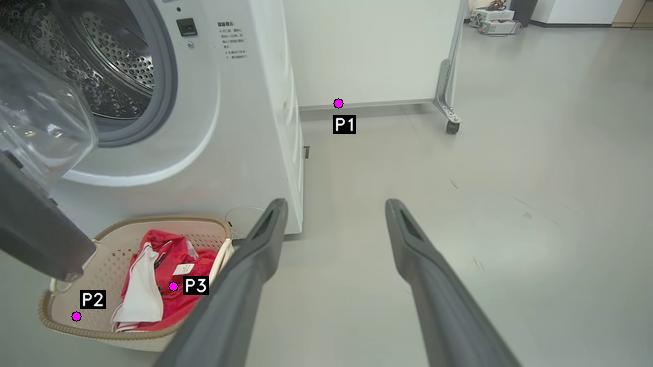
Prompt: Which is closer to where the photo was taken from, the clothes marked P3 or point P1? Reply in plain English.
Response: Measured from the camera, the closer of the clothes marked P3 and point P1 is the clothes marked P3.

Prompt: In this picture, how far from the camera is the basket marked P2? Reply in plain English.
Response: Seen from the camera, the basket marked P2 lies at a depth of 16.0 in.

